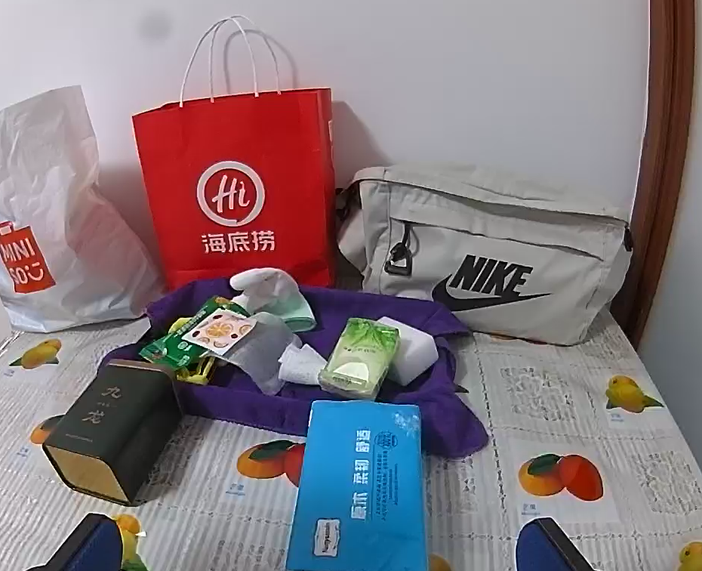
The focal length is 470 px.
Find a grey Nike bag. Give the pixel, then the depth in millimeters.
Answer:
(492,249), 517 millimeters

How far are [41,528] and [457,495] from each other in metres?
0.363

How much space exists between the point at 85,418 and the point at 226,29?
0.526 m

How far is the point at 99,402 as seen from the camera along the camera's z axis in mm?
352

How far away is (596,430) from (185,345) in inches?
17.04

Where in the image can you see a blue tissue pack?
(360, 498)

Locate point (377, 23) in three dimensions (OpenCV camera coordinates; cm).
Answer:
(4.0, -36.1, 56.3)

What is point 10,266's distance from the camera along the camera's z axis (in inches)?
19.59

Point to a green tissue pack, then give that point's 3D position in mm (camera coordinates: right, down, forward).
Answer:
[360, 359], at (8, 65, 406)

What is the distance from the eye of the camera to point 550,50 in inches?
22.31

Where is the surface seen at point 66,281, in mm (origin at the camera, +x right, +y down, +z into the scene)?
(-356, -21, 512)

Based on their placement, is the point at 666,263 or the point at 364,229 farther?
the point at 666,263

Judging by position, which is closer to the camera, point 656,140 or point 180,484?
point 180,484

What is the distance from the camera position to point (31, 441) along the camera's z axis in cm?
38.5

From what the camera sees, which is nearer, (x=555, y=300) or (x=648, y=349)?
(x=555, y=300)

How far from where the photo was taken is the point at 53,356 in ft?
1.705

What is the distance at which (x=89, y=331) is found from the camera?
570 millimetres

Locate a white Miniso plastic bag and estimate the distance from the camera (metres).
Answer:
(47,226), 0.471 metres

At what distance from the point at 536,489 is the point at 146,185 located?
55.3cm

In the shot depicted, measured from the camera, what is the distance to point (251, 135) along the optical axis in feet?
1.701

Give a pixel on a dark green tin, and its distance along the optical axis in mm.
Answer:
(118, 434), 322 mm

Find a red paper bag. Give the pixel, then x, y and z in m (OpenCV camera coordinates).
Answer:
[235, 189], at (-0.136, -0.120, 0.546)

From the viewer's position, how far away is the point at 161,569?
0.903 feet
